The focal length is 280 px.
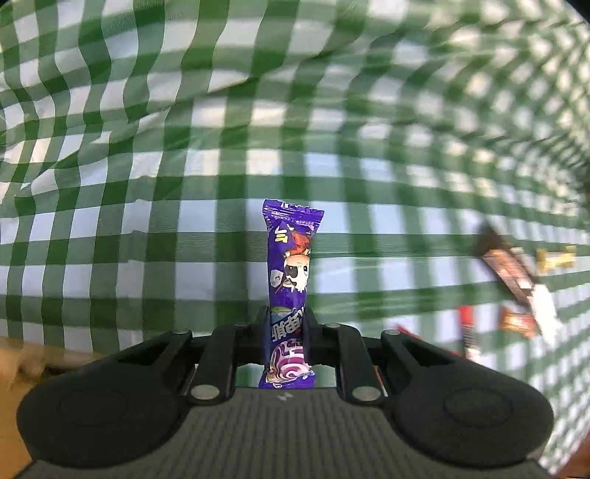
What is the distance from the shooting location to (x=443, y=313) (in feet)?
0.754

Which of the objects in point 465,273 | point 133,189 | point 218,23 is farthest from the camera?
point 465,273

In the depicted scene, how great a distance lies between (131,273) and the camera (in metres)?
0.204

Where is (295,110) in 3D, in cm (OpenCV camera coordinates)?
(0.8, -13.5, 25.0)

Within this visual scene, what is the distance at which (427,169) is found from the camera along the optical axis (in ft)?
0.938

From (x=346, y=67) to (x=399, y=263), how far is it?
195 millimetres

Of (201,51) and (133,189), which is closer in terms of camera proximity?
(201,51)

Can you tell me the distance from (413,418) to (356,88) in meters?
0.281

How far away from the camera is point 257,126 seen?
252 millimetres

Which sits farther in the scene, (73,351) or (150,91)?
(150,91)

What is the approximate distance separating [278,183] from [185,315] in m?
0.142

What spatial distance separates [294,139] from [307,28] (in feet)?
0.375

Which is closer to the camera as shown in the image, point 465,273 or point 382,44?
point 382,44

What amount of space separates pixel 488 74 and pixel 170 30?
35.1cm

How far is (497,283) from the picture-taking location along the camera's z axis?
9.86 inches

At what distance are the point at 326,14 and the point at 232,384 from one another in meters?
0.259

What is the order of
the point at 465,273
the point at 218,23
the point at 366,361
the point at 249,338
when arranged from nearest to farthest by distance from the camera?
the point at 366,361, the point at 249,338, the point at 218,23, the point at 465,273

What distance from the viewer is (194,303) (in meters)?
0.205

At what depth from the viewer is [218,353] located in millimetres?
77

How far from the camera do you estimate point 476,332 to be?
0.749 ft

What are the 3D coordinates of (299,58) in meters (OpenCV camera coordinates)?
(0.011, -0.169, 0.204)

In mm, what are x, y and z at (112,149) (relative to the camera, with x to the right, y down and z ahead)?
(-173, -96, 219)

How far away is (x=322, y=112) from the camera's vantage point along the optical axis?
0.255 meters
